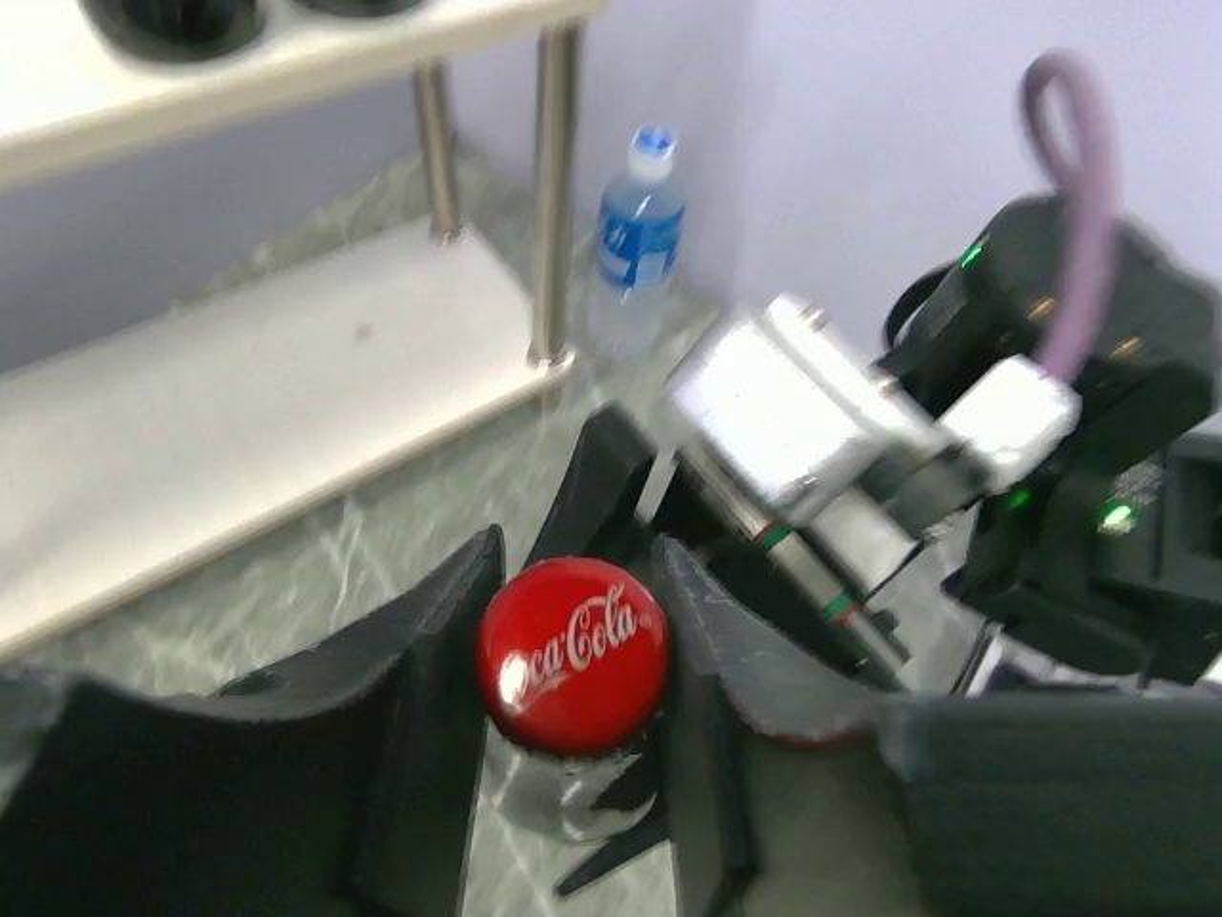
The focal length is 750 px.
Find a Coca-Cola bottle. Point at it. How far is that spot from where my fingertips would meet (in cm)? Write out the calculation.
Where the fingertips would meet: at (578, 552), depth ≈ 14.9 cm
Coca-Cola bottle: at (575, 639), depth ≈ 10.5 cm
Ahead = object depth − fingertip depth = 10.5 − 14.9 = -4.4 cm
Right of the fingertips ≈ 0.1 cm
Down from the fingertips ≈ 0.7 cm
Distance = √(ahead² + right² + down²) = √((-4.4)² + 0.1² + 0.7²) = 4.5 cm
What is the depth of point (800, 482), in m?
0.141
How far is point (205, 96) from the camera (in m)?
0.275
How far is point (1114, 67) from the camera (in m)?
0.429
